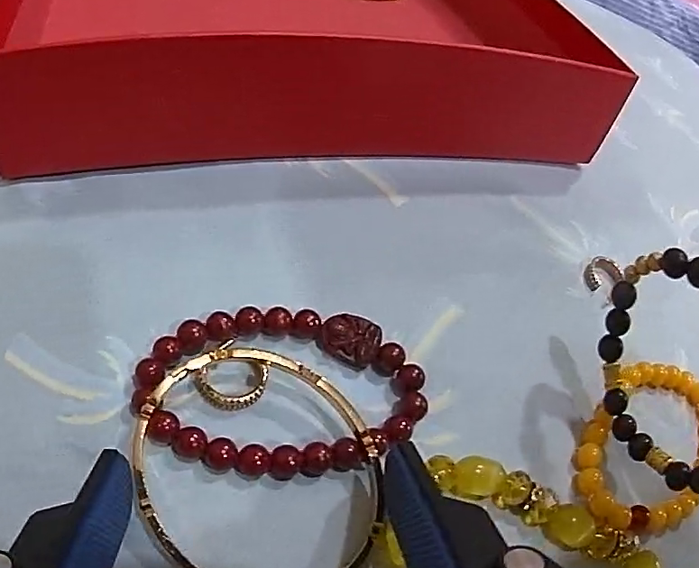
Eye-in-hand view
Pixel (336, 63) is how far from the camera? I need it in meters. 0.158 m
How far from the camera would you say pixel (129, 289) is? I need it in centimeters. 14.4 cm
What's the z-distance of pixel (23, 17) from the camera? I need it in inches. 6.9 in
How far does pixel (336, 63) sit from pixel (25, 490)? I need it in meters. 0.144 m
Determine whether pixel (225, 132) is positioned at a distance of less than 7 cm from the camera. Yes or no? No
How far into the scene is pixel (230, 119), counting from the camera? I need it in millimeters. 164 mm
